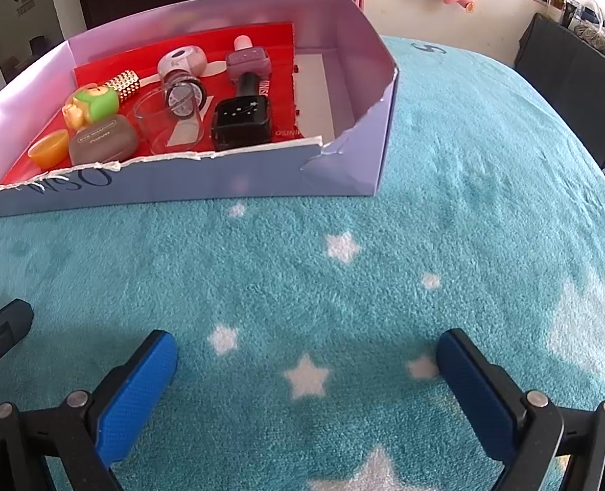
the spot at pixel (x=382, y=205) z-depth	149 millimetres
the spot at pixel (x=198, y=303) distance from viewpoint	121 millimetres
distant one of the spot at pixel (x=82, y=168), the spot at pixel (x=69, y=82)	the spot at pixel (x=69, y=82)
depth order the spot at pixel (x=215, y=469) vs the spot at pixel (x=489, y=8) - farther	the spot at pixel (x=489, y=8)
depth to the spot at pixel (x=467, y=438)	85 millimetres
